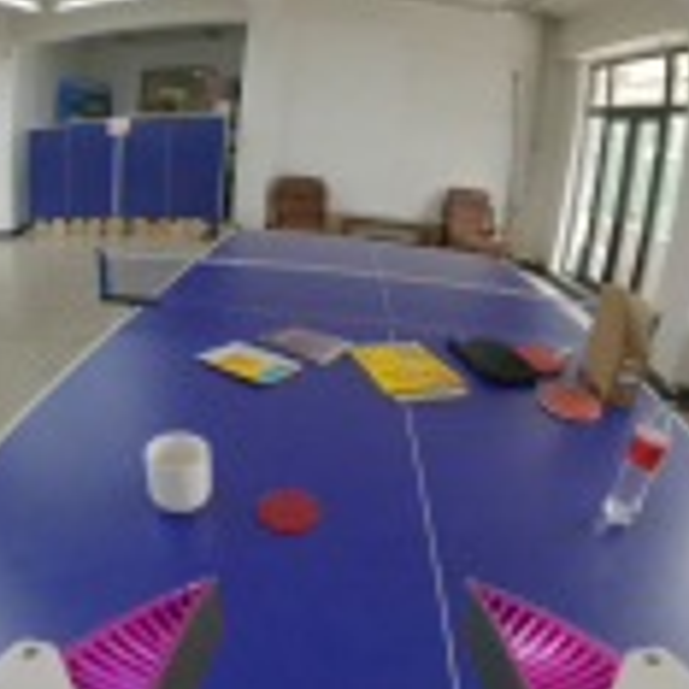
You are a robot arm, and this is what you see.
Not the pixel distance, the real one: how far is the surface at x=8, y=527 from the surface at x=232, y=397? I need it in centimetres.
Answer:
Around 52.0 cm.
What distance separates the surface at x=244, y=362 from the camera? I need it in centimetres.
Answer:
I'd estimate 115.7 cm.
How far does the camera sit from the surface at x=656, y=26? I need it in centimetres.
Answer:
The surface at x=656, y=26 sits about 341.4 cm away.
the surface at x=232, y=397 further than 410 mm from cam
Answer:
Yep.
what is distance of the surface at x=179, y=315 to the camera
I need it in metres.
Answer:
It's about 1.456 m away.
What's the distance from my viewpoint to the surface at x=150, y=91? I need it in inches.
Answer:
314.3 in or so.
